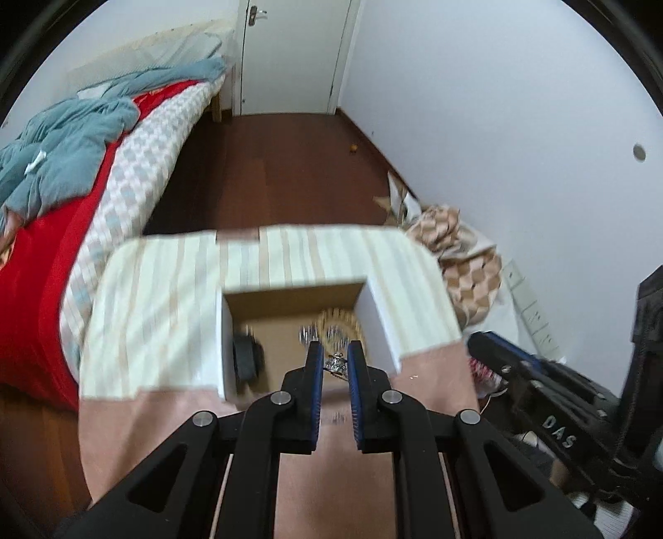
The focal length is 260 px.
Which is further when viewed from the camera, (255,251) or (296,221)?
(296,221)

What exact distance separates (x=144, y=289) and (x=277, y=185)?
1.058 metres

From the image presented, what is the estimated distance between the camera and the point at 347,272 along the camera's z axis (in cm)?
39.8

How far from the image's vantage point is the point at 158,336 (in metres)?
0.276

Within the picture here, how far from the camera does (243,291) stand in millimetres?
275

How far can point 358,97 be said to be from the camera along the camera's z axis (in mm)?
1604

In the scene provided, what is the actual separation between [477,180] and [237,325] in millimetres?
974

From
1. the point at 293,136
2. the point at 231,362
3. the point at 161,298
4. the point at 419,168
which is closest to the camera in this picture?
the point at 231,362

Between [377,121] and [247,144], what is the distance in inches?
34.95

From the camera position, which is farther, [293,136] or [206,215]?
[293,136]

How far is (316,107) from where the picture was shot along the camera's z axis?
1934mm

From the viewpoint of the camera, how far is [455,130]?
2.822 ft

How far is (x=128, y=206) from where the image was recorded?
0.398 meters

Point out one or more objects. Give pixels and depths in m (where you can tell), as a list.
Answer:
- open white cardboard box (224,332): 0.251 m
- pink mat (332,477): 0.228 m
- wooden bead bracelet (344,324)
- striped cloth (166,290): 0.316 m
- silver chain necklace (337,365)

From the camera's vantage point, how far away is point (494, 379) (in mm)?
608

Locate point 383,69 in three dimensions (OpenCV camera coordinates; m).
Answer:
(0.320, -1.371, 1.197)

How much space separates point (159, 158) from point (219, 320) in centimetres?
59.6

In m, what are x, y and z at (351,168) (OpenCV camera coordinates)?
(0.110, -0.687, 1.446)
